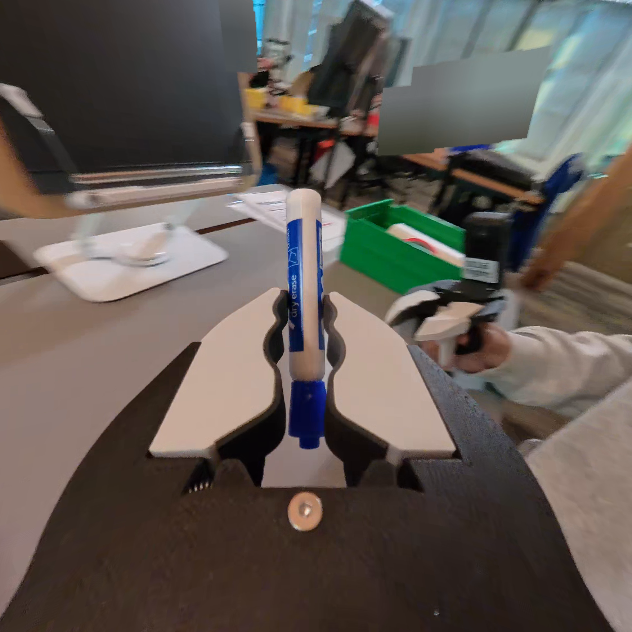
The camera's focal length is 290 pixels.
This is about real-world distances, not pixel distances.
Distance (point x=509, y=224, point x=595, y=511):
10.9 in
point x=188, y=591 depth (from camera):
1.6 in
camera-to-point x=509, y=224 distance:
12.2 in
camera-to-point x=312, y=104 distance:
42.9 in
range point x=92, y=296 to point x=312, y=104:
43.2 in
